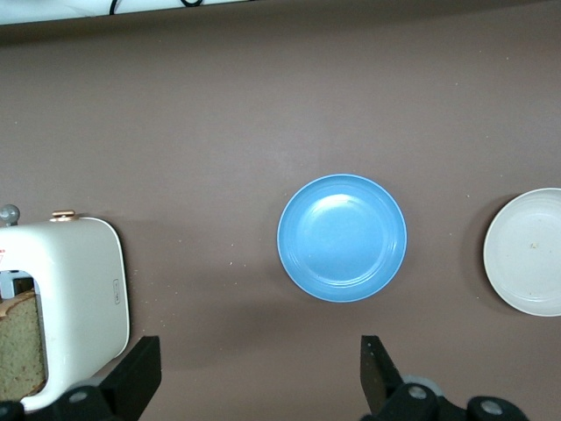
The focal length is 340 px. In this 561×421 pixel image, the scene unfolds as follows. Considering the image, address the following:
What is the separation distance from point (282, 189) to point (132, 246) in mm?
262

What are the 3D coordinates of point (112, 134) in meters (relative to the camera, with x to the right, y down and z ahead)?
(-0.277, -0.129, 0.549)

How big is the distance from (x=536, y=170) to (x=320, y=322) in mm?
422

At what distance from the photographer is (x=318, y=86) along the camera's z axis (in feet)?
1.770

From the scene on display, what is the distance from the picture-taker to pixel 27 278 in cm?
41.1

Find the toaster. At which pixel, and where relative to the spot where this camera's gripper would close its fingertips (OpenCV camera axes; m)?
[88, 303], offset (-0.245, 0.054, 0.277)

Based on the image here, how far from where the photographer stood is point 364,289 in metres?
0.532

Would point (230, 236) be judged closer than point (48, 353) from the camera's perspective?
No

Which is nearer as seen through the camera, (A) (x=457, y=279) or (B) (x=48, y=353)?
(B) (x=48, y=353)

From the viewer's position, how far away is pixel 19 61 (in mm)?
549

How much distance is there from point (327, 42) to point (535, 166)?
1.261 feet

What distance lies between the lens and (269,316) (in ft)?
1.816

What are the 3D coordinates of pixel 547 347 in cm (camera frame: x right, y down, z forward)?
(42.6, 21.5, 54.4)

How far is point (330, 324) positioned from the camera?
1.810 feet

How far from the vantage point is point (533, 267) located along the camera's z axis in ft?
1.743

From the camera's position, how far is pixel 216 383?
1.835 ft

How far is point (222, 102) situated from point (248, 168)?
11.5 centimetres
